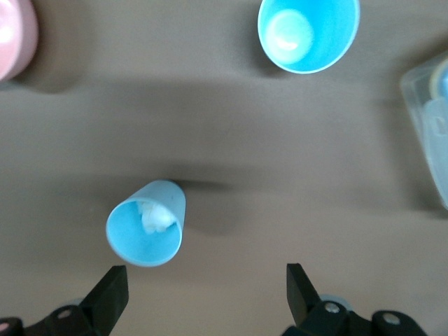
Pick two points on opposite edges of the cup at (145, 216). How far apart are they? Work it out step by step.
Physical span ≈ 9.2 cm
Opposite edges: (139, 265), (150, 182)
Apparent span = sqrt((150 - 139)^2 + (265 - 182)^2) = 84 px
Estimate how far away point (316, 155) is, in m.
0.319
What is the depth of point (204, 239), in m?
0.362
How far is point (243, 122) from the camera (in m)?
0.311
